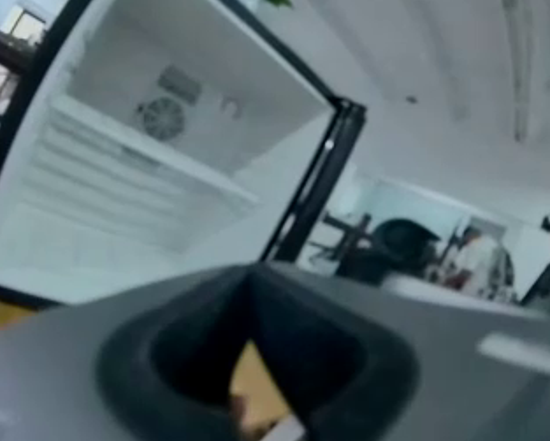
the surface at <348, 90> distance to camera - 4.10 m
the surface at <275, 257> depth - 0.44 m
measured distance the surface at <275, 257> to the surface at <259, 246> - 0.03 m
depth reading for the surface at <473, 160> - 3.89 m
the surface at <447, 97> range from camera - 3.57 m
